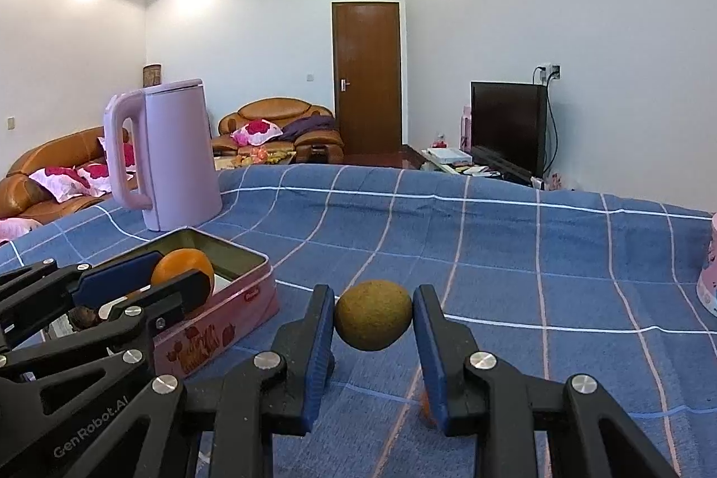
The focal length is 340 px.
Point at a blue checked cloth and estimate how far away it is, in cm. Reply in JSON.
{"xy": [563, 283], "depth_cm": 29.5}
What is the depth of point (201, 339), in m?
0.210
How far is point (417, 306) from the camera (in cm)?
11.1
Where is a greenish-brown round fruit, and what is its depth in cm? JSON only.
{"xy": [374, 311], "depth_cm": 11.2}
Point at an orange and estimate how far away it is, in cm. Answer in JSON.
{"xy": [188, 258], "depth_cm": 15.5}
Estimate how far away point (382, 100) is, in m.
4.360
